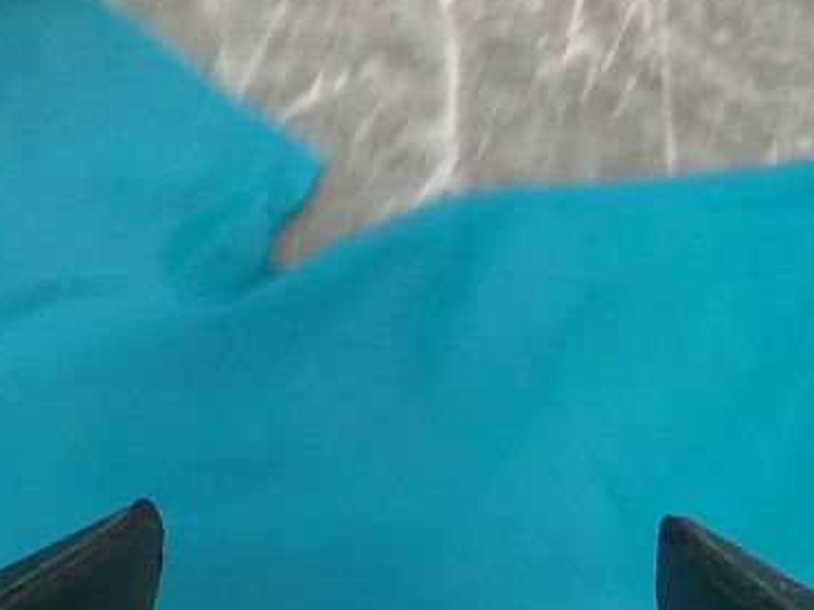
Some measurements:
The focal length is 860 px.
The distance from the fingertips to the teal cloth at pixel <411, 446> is 0.172 meters.
